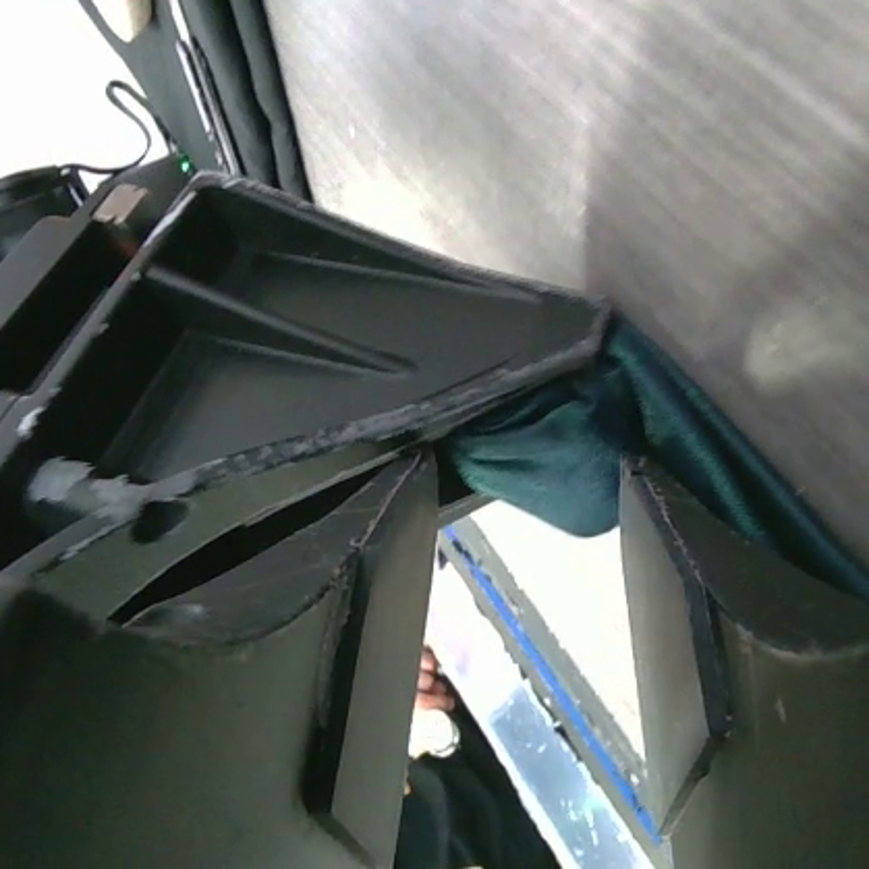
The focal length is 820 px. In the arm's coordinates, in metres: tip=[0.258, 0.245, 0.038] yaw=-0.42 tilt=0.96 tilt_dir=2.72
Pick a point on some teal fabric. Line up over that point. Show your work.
Teal fabric: at (544, 455)
Where the gripper would land: (643, 400)
Gap right in the image ≈ 0.002 m
Gap up in the image ≈ 0.003 m
Image right, in the arm's axes = (cos(yaw), sin(yaw)) = (cos(-0.42), sin(-0.42)) = (0.913, -0.408)
Image up, in the arm's axes = (-sin(yaw), cos(yaw)) = (0.408, 0.913)
Move = gap right × image right + gap up × image up = 0.002 × (0.913, -0.408) + 0.003 × (0.408, 0.913) = (0.003, 0.002) m
Goal = tip + move = (0.258, 0.245) + (0.003, 0.002) = (0.261, 0.247) m
Distance to move = √(0.003² + 0.002²) = 0.004 m
Lined up already (within 0.02 m)? 0.004 < 0.02, so yes
